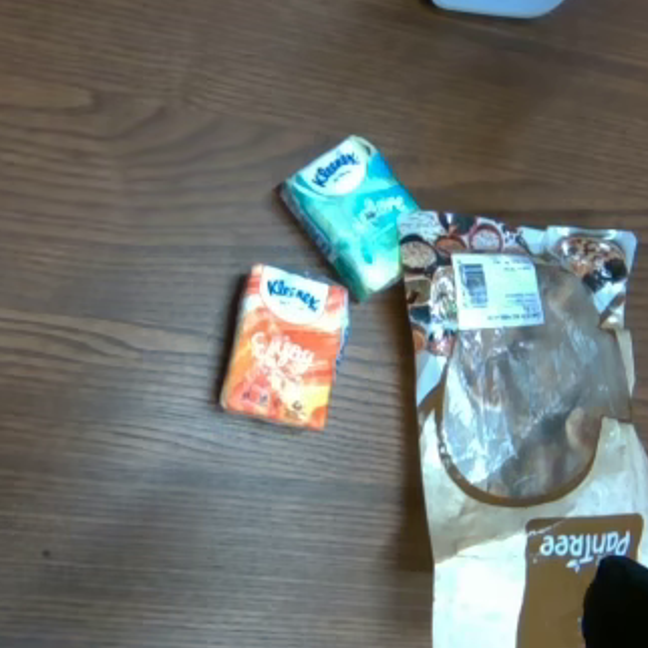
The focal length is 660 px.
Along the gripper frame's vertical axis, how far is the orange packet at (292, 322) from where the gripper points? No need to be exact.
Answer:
Move the gripper 2 inches down.
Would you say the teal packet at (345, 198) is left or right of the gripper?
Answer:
Hmm, right.
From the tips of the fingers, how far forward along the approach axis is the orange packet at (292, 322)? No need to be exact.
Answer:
Approximately 9 inches.
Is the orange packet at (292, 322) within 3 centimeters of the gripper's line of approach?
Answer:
no
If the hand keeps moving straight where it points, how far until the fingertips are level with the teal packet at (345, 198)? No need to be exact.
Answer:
The teal packet at (345, 198) is 11 inches ahead.
